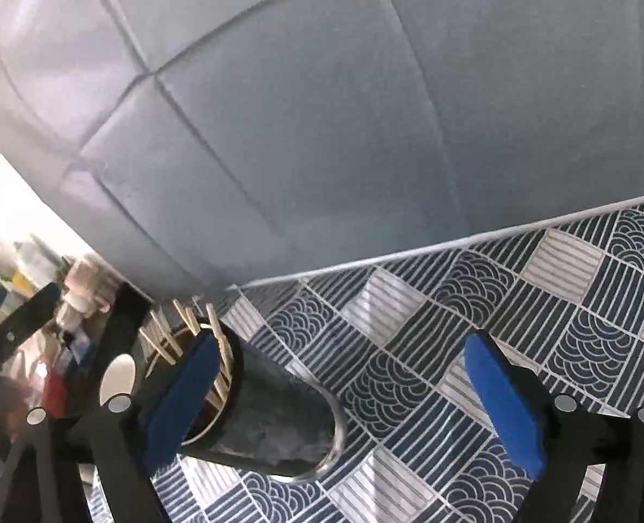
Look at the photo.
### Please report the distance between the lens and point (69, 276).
~50.8 cm

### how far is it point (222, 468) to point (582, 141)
~52.0 cm

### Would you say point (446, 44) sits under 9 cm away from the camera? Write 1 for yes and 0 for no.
0

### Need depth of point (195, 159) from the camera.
~31.9 cm

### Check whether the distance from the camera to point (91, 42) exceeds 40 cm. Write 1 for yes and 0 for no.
0

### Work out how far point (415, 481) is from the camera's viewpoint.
~24.0 cm

